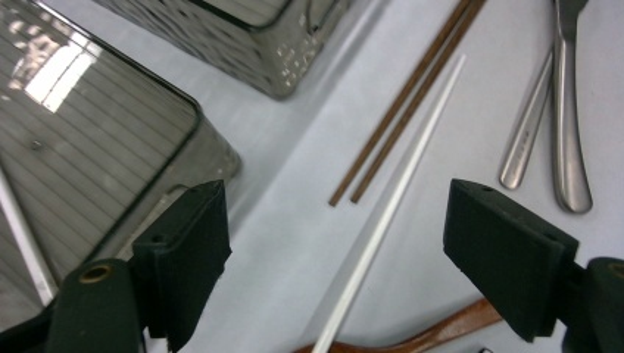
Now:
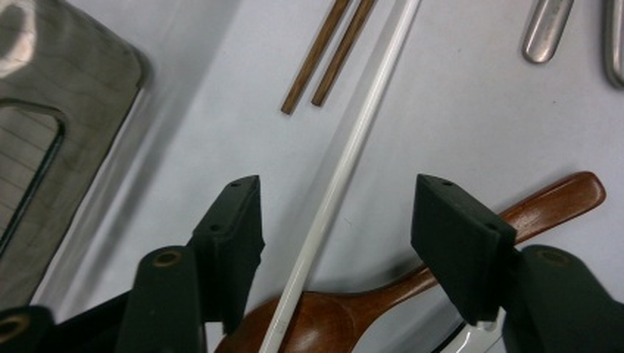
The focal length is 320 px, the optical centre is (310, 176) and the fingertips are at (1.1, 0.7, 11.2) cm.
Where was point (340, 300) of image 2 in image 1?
[360, 352]
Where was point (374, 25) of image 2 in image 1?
[397, 153]
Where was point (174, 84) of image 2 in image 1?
[255, 176]
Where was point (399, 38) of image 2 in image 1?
[414, 162]
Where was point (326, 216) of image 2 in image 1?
[354, 284]
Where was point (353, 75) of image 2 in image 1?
[381, 184]
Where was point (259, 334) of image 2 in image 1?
out of view
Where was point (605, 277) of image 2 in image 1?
out of view
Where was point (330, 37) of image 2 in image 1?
[366, 157]
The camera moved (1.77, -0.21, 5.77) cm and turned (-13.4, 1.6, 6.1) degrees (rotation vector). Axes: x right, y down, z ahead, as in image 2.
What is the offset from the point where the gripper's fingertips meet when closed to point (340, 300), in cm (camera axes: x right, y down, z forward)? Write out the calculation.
In image 1: (360, 352)
Lens distortion: small
Corrected for the turn = (360, 352) rotated by (13.4, -1.6, -6.1) degrees = (360, 259)
Disparity in y = 259 - 300 = -41 px
Pixels from centre = 259 - 176 = 83 px
Depth = (focal length * move down - pixels from centre * move ahead) / disparity = (320 * (-0.21) - 83 * 5.77) / (-41) = (-67.2 - 478.91) / (-41) = -546.11 / (-41) = 13.3 cm
Right of the camera = (x - centre x) * depth / focal length = (340 - 310) * 13.3 / 320 = 1.2 cm
Down from the camera = (y - centre y) * depth / focal length = (300 - 176) * 13.3 / 320 = 5.2 cm
From the fingertips = (right, down, depth) - fingertips = (1.2, 5.2, 13.3) - (1.1, 0.7, 11.2) = (0.1, 4.5, 2.1) cm
Between the fingers? no
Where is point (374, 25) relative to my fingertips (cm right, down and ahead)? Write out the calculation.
In image 1: (397, 153)
Lens distortion: small
Corrected for the turn = (397, 153) rotated by (13.4, -1.6, -6.1) degrees = (384, 66)
Disparity in y = 66 - 25 = 41 px
Pixels from centre = 66 - 176 = -110 px
Depth = (focal length * move down - pixels from centre * move ahead) / disparity = (320 * (-0.21) - (-110) * 5.77) / 41 = (-67.2 - (-634.7)) / 41 = 567.5 / 41 = 13.8 cm
Right of the camera = (x - centre x) * depth / focal length = (374 - 310) * 13.8 / 320 = 2.8 cm
Down from the camera = (y - centre y) * depth / focal length = (25 - 176) * 13.8 / 320 = -6.5 cm
From the fingertips = (right, down, depth) - fingertips = (2.8, -6.5, 13.8) - (1.1, 0.7, 11.2) = (1.7, -7.2, 2.6) cm
Between the fingers? no
